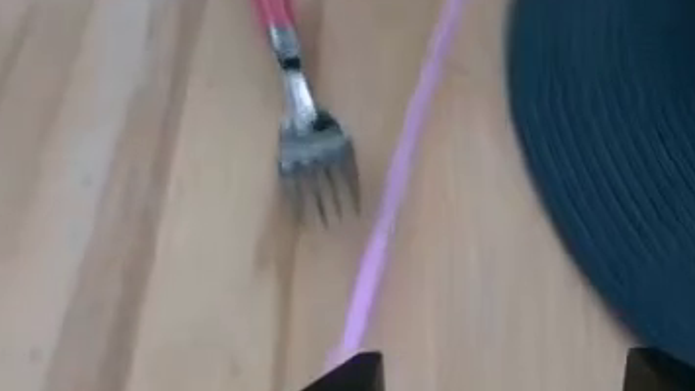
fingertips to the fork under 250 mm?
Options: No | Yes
Yes
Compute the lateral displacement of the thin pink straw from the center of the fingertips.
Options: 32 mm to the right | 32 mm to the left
32 mm to the left
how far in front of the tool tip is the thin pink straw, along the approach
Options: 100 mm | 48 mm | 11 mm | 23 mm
100 mm
